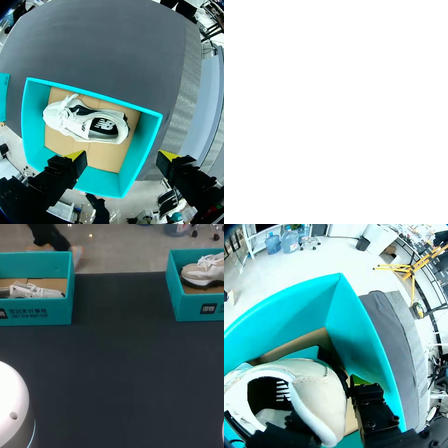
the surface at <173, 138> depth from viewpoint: 35 cm
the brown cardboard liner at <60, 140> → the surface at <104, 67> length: 33 cm
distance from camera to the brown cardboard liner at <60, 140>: 35 cm
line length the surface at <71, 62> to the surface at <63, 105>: 18 cm
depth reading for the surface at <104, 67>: 32 cm
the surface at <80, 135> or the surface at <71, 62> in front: the surface at <80, 135>
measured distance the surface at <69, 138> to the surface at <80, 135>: 16 cm
